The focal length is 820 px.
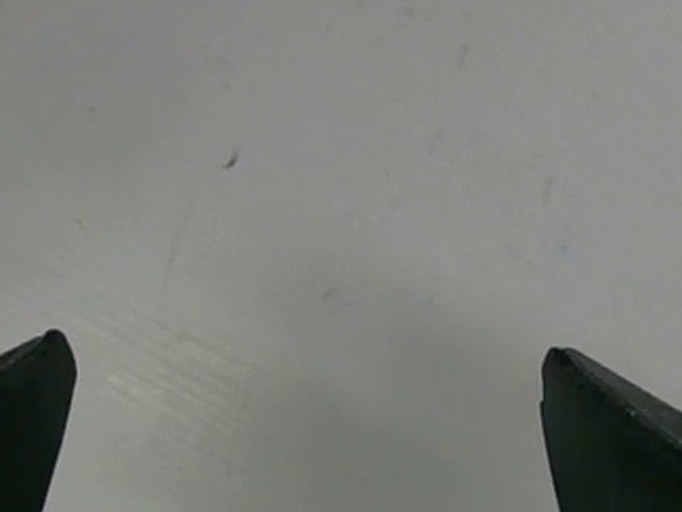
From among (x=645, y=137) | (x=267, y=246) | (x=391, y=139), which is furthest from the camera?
(x=645, y=137)

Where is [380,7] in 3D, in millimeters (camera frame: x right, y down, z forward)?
(22, -134, 446)

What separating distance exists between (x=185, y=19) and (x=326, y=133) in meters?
0.09

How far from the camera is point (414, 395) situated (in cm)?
38.4

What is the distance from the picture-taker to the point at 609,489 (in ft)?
0.37

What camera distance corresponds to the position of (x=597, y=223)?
43.6cm

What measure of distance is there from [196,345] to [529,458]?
16.5 centimetres

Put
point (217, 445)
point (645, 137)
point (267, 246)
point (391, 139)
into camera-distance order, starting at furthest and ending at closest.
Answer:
point (645, 137), point (391, 139), point (267, 246), point (217, 445)

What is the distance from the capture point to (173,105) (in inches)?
15.75

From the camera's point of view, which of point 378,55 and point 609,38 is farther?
point 609,38

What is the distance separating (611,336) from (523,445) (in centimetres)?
7.6

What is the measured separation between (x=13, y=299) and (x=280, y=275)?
0.12m

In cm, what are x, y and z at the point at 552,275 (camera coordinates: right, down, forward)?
(10.8, 1.0, 42.0)

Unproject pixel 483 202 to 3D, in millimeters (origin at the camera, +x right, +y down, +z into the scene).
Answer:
(73, -27, 424)

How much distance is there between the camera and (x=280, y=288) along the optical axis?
38.5 centimetres

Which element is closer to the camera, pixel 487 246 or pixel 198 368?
pixel 198 368

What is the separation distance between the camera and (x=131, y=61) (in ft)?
1.32

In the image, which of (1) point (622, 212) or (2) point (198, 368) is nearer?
(2) point (198, 368)

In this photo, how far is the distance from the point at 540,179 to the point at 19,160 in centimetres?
26.0

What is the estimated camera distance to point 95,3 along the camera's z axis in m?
0.41

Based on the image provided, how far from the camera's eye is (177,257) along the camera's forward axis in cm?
37.8

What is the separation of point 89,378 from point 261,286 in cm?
8.7

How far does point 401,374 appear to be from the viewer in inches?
15.21
